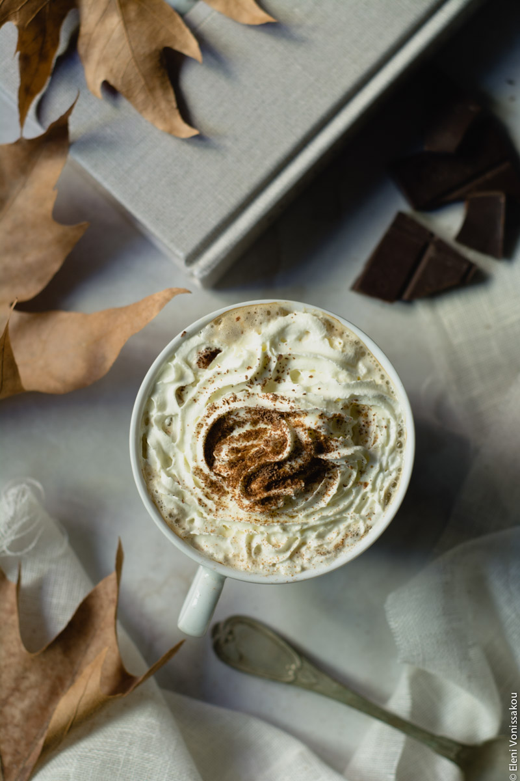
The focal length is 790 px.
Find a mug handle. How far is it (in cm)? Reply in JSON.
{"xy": [200, 602], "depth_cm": 25.1}
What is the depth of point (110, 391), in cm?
31.9
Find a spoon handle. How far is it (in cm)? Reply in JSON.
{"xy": [303, 674], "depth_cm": 30.8}
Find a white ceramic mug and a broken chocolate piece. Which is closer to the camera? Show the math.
White ceramic mug: at (212, 569), depth ≈ 24.6 cm
Broken chocolate piece: at (411, 264), depth ≈ 31.0 cm
Depths: 24.6 < 31.0
Answer: white ceramic mug
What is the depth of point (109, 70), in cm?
27.2
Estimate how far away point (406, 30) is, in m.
0.28
